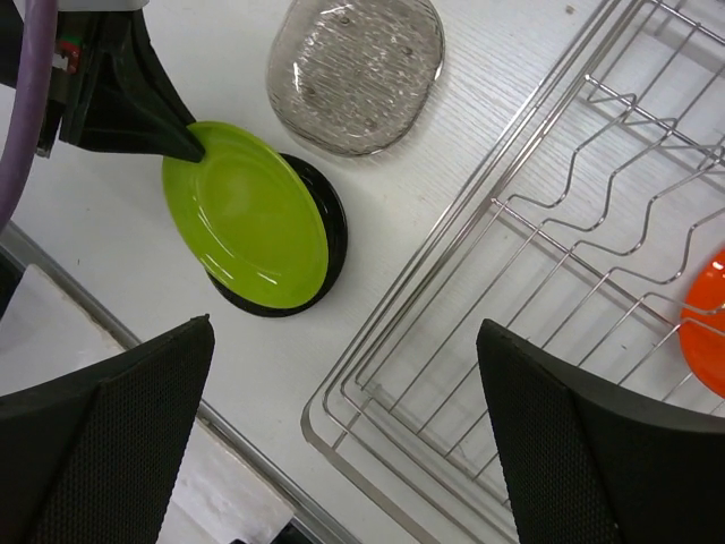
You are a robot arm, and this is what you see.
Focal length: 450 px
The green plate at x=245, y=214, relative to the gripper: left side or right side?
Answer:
left
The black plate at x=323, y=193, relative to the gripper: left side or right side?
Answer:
left
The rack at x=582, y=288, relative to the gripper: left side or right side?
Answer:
right
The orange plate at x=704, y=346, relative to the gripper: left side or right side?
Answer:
right
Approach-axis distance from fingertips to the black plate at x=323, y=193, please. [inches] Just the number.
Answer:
8.7
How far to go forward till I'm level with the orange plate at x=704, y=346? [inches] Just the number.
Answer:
3.3
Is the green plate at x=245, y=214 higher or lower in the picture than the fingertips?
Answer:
higher
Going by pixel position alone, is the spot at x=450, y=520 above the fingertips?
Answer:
no
